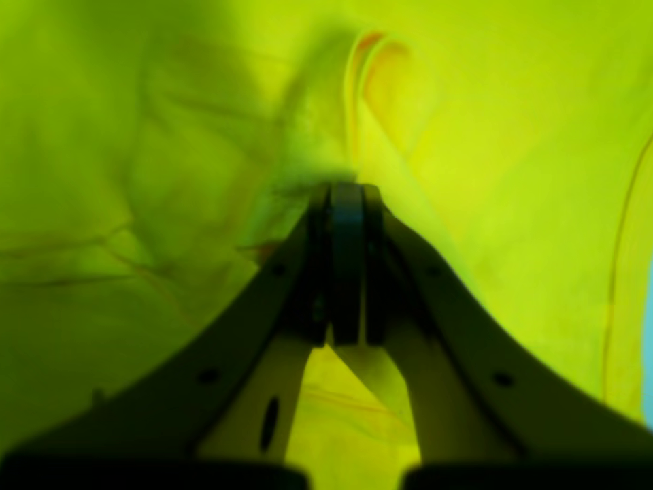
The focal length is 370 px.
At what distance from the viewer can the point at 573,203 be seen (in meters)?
0.14

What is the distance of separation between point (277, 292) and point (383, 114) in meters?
0.08

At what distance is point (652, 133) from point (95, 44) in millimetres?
206

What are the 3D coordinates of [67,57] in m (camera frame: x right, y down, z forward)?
(-0.083, -0.060, 0.125)

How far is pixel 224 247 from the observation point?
0.13 metres

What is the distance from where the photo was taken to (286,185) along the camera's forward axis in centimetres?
12.7

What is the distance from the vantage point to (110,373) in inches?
5.44

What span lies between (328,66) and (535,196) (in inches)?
3.72

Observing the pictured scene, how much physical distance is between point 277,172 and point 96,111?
0.06 m

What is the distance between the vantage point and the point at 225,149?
0.427 feet

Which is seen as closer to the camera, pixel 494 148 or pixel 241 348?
pixel 241 348

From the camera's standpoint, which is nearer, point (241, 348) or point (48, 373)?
point (241, 348)

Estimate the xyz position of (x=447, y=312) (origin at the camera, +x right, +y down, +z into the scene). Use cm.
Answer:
(2.3, 1.3, 7.0)

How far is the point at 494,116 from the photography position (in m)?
0.14

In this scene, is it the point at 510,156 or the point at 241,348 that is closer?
the point at 241,348

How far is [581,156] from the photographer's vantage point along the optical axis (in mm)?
142

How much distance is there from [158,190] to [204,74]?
1.65 inches

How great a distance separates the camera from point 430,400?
74 millimetres

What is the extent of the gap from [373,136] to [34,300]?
130mm

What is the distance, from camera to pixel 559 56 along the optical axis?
0.14 m

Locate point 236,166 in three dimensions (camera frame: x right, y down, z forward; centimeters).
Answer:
(-3.1, -2.7, 13.1)
